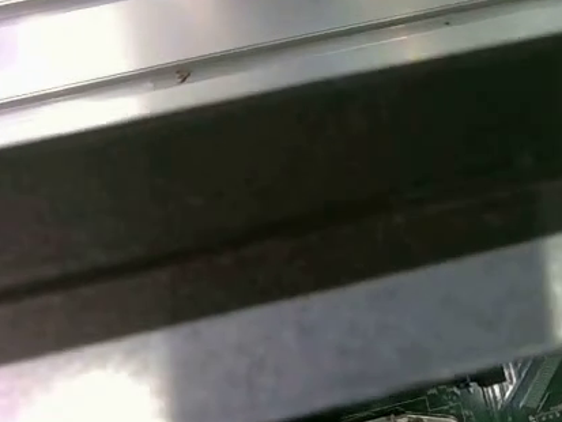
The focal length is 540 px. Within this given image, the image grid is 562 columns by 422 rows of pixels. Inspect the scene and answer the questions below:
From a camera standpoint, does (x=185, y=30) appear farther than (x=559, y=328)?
Yes

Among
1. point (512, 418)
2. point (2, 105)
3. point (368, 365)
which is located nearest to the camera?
point (368, 365)

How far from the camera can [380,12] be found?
0.222m

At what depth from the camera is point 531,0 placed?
8.84 inches

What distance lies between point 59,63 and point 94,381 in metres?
0.144

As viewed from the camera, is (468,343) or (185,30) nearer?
(468,343)

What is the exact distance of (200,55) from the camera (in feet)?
0.709

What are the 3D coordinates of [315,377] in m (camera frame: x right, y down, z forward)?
(0.007, 0.035, 0.114)

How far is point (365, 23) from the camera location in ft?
0.724

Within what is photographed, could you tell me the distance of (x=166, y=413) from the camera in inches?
4.41

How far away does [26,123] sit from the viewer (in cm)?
21.0

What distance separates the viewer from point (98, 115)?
0.697 ft

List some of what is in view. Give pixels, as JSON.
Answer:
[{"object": "case wall", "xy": [255, 187]}]

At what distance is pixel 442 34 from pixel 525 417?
0.489 feet

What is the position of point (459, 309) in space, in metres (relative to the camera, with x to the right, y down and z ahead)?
(0.039, 0.022, 0.118)

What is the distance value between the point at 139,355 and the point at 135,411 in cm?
1.1

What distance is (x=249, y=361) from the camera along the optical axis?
0.115m

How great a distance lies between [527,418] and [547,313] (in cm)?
8.1
